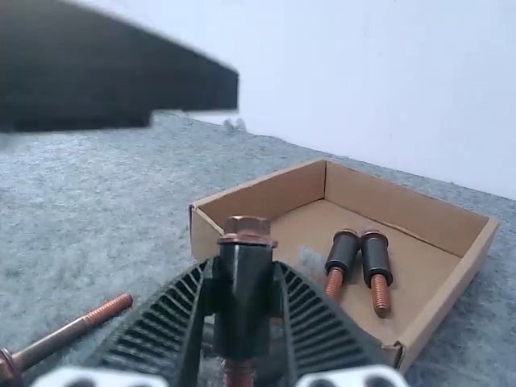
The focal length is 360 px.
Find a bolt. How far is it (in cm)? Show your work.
Position in the image: (379, 278)
Opposite edges: (363, 276), (391, 272)
Size in the image = sqrt((391 - 363)**2 + (276 - 272)**2) = 28 px
Physical size ~ 1.7 cm
Depth = focal length * physical size / size in the image = 360 * 1.7 / 28 = 21.9 cm
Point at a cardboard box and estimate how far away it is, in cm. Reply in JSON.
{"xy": [318, 197], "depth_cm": 32.9}
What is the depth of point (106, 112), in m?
0.086
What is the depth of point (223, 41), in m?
0.497
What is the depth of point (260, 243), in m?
0.112
